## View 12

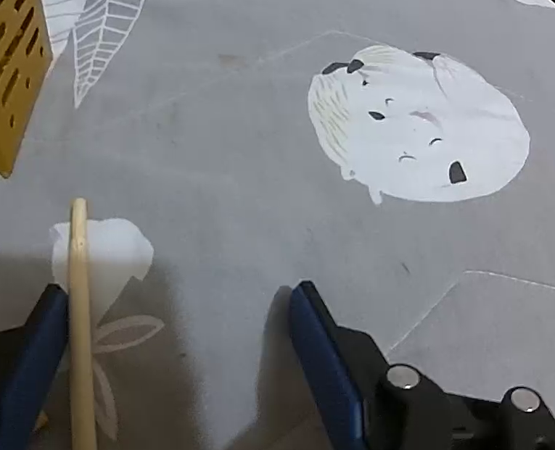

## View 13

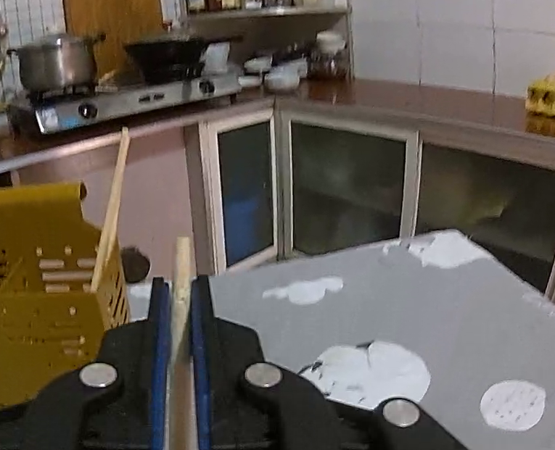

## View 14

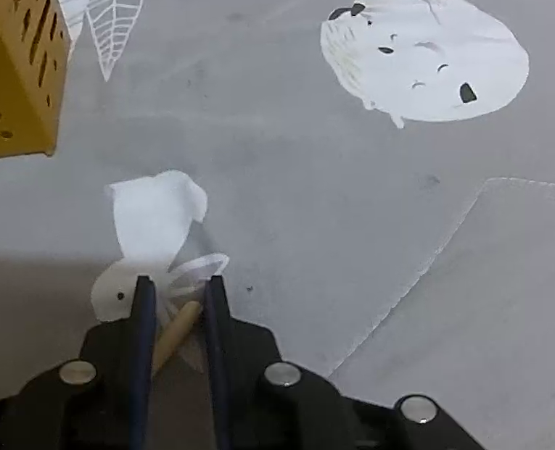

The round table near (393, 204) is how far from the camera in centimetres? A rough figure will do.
~15 centimetres
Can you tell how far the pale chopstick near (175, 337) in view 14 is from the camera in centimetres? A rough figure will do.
~12 centimetres
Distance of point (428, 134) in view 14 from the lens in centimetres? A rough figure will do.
~16 centimetres
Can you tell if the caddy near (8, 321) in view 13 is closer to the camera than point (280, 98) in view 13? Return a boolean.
True
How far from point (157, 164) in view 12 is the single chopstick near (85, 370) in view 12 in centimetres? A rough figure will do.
~7 centimetres
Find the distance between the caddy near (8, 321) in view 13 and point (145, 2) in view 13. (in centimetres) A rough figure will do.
~173 centimetres
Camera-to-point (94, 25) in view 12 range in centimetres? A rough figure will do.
~18 centimetres
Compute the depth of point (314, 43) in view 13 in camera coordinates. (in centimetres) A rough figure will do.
~188 centimetres
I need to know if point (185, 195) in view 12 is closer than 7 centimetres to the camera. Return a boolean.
False
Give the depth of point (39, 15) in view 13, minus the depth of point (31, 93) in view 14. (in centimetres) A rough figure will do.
120 centimetres
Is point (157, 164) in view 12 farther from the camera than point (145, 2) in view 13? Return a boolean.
False
